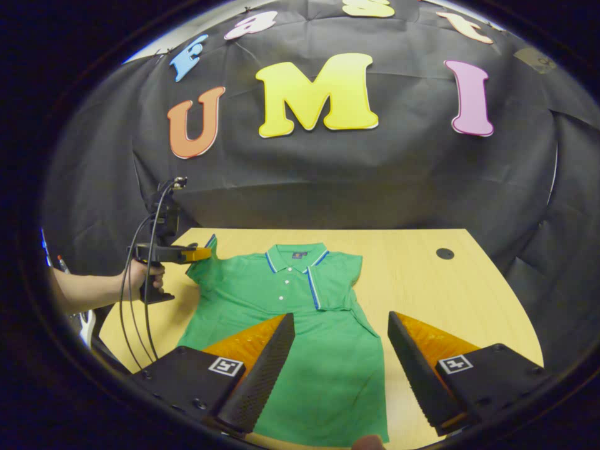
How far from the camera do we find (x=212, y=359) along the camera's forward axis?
0.230ft

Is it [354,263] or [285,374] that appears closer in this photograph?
[285,374]

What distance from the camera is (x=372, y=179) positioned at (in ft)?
1.785

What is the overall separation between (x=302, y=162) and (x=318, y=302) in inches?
17.27

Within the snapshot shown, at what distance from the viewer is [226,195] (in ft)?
2.283

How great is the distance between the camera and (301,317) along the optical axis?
1.159 ft

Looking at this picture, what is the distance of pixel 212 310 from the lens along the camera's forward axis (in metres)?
0.389

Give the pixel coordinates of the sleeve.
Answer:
(205, 262)

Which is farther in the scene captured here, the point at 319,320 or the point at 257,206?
the point at 257,206

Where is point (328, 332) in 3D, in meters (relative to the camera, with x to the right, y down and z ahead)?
(0.042, 0.220, 0.310)

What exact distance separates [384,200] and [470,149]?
345mm

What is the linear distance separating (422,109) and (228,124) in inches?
23.87

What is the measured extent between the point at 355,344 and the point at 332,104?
2.148ft

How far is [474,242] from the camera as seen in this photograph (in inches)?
18.06

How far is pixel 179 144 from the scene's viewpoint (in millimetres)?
647

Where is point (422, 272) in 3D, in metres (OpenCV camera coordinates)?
(0.295, 0.133, 0.412)

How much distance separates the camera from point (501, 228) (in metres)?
0.461

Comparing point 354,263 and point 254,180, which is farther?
point 254,180
